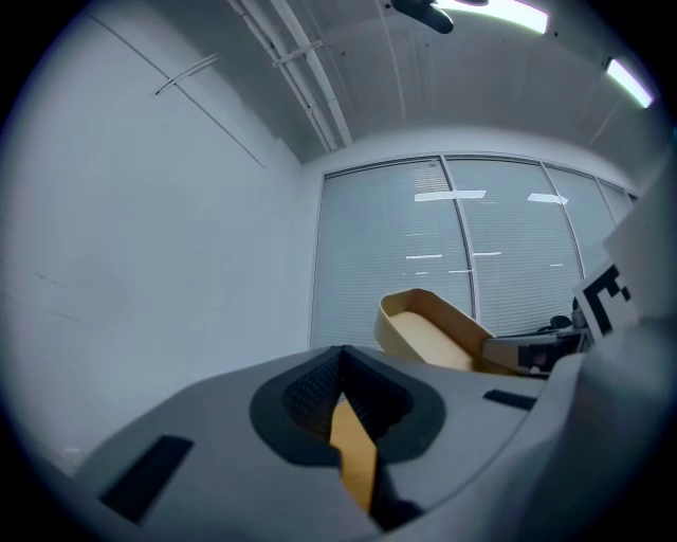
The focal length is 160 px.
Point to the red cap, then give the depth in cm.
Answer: I'd need a view that shows the red cap, and this one doesn't.
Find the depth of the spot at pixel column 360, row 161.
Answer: About 124.1 cm from the camera.
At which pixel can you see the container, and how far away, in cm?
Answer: column 428, row 333, 19.3 cm
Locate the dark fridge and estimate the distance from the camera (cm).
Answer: I can't find the dark fridge in this picture.
